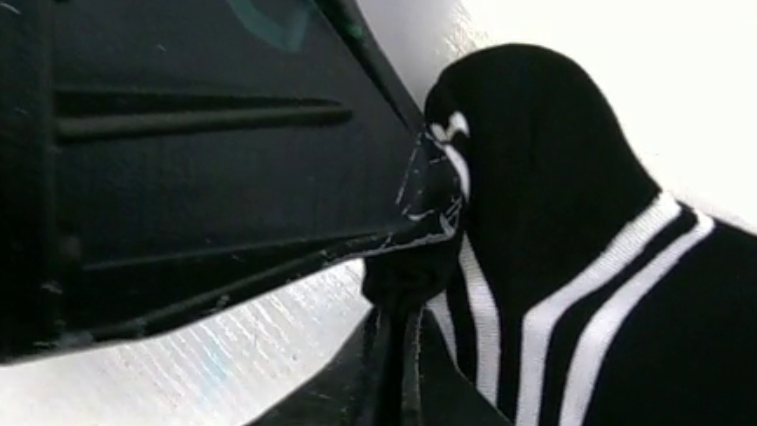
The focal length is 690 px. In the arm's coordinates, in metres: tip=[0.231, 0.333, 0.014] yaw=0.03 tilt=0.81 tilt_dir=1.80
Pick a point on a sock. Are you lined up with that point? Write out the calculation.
Sock: at (614, 315)
Where the gripper would land if lowered straight down: (406, 322)
Offset right in the image: about 0.045 m
Offset up in the image: about 0.004 m
Image right, in the arm's axes = (cos(yaw), sin(yaw)) = (cos(0.03), sin(0.03)) = (1.000, 0.030)
Image up, in the arm's axes = (-sin(yaw), cos(yaw)) = (-0.030, 1.000)
Move = offset right * image right + offset up * image up = 0.045 * (1.000, 0.030) + 0.004 * (-0.030, 1.000) = (0.045, 0.005) m
New position = tip + move = (0.231, 0.333) + (0.045, 0.005) = (0.276, 0.338) m
Distance to move = sqrt(0.045^2 + 0.005^2) = 0.045 m
Lined up (within 0.02 m)? 0.045 >= 0.02, so no
